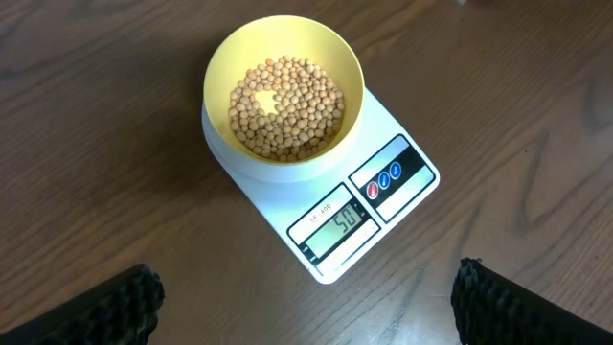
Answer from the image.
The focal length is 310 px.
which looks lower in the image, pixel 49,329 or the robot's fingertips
Pixel 49,329.
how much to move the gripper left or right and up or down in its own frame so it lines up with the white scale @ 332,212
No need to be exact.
Right by 2 centimeters and down by 8 centimeters.
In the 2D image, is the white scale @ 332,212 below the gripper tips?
No.
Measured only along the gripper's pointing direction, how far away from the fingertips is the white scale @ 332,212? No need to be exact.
Approximately 16 centimeters.
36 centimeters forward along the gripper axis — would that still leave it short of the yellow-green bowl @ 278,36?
No.
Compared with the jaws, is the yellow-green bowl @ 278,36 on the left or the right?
Left.
